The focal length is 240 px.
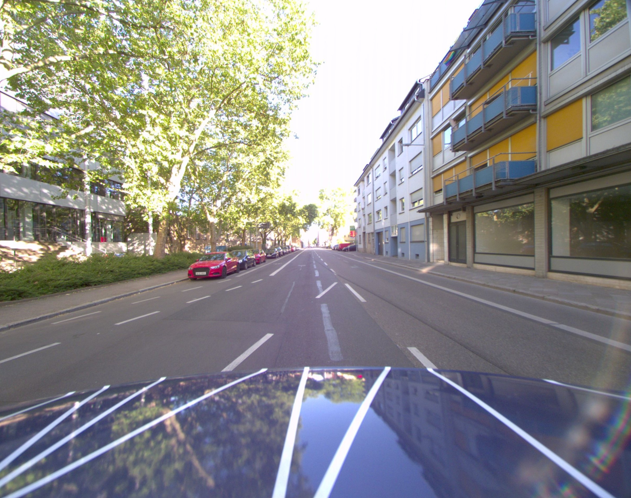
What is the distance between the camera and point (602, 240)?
13.3m

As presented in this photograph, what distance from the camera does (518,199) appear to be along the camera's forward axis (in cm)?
1031

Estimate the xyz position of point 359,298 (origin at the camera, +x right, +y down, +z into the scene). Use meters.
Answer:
(1.35, 1.53, 7.51)

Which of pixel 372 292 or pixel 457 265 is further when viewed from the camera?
pixel 457 265

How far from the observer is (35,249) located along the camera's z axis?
14.0 m

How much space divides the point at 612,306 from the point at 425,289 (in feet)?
13.9

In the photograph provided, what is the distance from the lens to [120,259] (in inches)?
479

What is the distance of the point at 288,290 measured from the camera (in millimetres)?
8930

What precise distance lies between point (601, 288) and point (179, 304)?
12.9 metres

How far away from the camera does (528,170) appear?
9.31 meters

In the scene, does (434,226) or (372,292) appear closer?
(372,292)

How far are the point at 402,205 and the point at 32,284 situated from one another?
24394mm

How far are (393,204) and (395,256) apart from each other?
18.5 feet

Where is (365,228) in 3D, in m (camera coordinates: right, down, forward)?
(7.93, -3.32, 38.82)

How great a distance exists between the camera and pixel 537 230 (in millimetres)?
9430

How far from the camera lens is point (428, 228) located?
1779cm

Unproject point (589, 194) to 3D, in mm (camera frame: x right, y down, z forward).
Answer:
(8582, -1704, 7841)

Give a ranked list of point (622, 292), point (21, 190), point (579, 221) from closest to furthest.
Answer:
point (622, 292) < point (579, 221) < point (21, 190)

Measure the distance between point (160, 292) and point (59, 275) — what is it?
3.36 meters

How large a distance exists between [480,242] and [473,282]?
436 cm

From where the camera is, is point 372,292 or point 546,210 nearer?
point 372,292

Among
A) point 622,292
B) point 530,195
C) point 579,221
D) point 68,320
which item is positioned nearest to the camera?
point 68,320

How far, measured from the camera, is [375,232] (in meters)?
32.6
